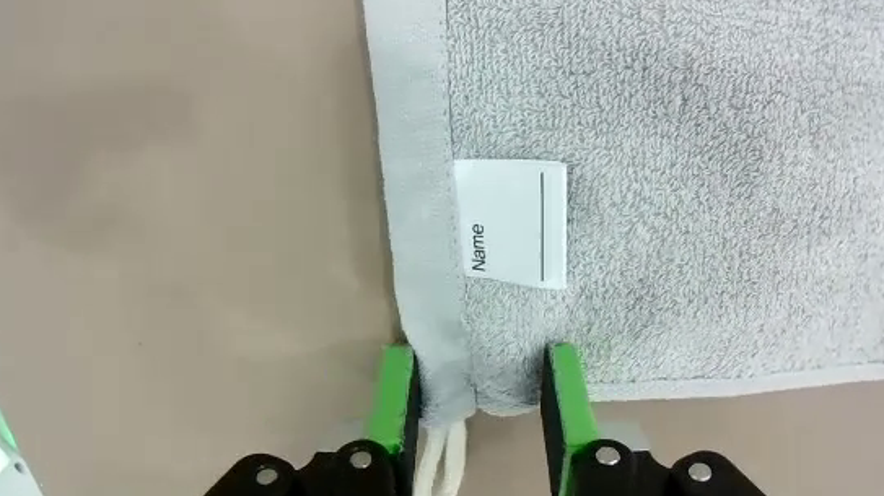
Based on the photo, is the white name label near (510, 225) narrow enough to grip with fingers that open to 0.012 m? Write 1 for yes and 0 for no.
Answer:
0
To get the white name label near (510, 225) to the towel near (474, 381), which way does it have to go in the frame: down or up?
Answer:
Down
